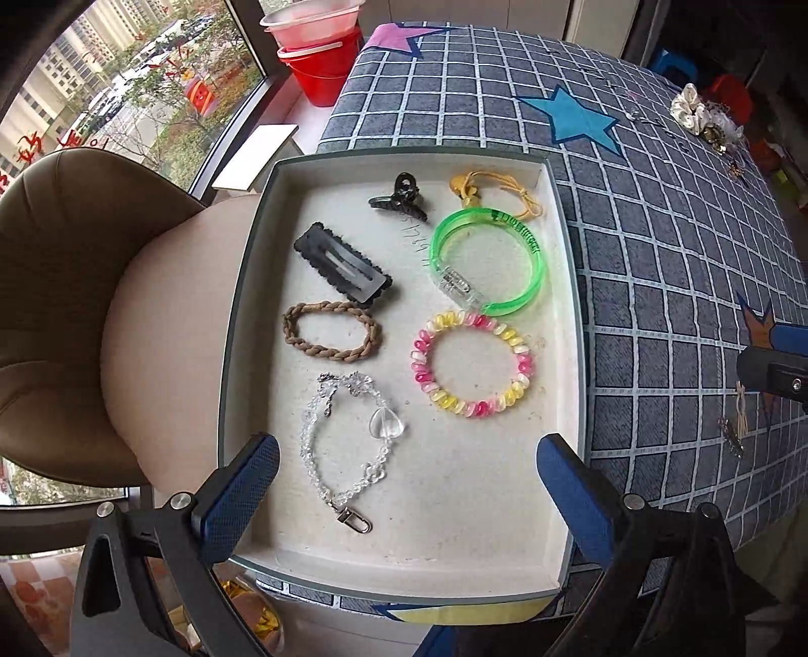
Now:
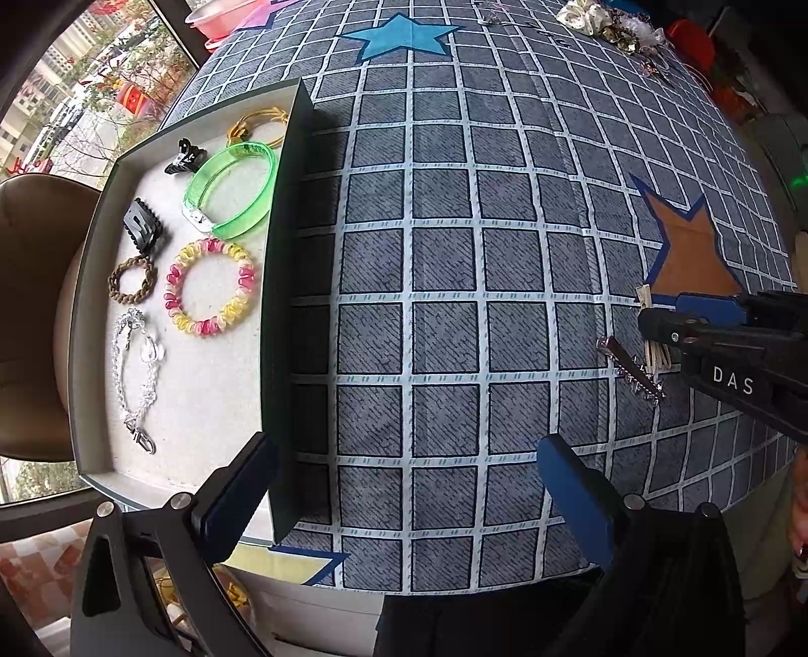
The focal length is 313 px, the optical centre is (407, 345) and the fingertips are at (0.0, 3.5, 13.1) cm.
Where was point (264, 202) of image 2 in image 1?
[537, 287]
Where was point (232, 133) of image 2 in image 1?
[464, 189]
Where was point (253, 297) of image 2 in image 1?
[530, 384]
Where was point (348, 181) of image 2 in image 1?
[591, 283]
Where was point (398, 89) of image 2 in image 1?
[601, 190]
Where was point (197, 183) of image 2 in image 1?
[436, 239]
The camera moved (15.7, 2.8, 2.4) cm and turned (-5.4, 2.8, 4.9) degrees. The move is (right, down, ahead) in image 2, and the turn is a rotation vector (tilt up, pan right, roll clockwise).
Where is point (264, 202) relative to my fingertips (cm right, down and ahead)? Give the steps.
Match in image 1: (537, 287)
Lens distortion: too large to triangulate
Estimated depth ≈ 16.6 cm
Right of the camera ≈ -9.0 cm
Down from the camera ≈ -9.0 cm
From the fingertips = (right, down, depth) - fingertips = (-9.0, -9.0, 16.6) - (0.0, 3.5, 13.1) = (-9.0, -12.5, 3.5) cm
Is that point where the fingertips would close? no
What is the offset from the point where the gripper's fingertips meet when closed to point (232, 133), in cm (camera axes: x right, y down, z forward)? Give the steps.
Match in image 1: (464, 189)
Lens distortion: too large to triangulate
Estimated depth ≈ 17.2 cm
Right of the camera ≈ -13.6 cm
Down from the camera ≈ -16.4 cm
From the fingertips = (right, down, depth) - fingertips = (-13.6, -16.4, 17.2) - (0.0, 3.5, 13.1) = (-13.6, -19.9, 4.1) cm
Is that point where the fingertips would close? no
